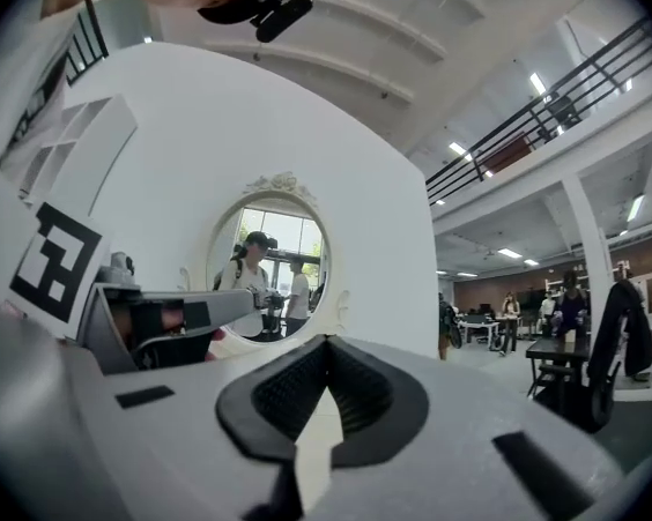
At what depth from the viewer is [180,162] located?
22.92 inches

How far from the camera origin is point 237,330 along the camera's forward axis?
55.0 cm

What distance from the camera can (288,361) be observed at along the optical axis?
7.8cm

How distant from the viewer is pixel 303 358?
0.281 ft

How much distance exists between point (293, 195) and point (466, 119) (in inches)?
198.51

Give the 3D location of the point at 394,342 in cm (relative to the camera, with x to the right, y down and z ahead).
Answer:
(30.4, 36.8, 71.3)

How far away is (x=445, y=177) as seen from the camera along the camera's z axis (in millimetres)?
2975

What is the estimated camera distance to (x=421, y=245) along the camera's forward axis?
2.996 feet

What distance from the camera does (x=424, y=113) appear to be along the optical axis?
3.10m

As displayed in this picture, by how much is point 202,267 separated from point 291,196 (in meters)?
0.44

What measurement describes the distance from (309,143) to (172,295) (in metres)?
0.91

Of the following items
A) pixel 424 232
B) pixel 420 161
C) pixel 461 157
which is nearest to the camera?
pixel 424 232

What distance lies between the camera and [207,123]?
25.48 inches

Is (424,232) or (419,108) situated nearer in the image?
(424,232)

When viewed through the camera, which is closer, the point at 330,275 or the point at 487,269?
the point at 330,275

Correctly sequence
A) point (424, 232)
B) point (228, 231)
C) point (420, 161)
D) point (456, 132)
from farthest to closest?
point (420, 161) → point (456, 132) → point (424, 232) → point (228, 231)

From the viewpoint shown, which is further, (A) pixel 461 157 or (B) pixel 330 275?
(A) pixel 461 157

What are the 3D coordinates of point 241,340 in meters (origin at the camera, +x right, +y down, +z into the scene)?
(-0.290, 0.276, 0.539)

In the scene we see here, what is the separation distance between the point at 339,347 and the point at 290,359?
30 millimetres

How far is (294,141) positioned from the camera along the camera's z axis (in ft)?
2.45

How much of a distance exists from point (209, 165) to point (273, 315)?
2.259 ft

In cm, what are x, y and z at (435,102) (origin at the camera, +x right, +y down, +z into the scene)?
(257.2, -366.7, 274.2)

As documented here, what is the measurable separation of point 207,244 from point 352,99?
522.3cm
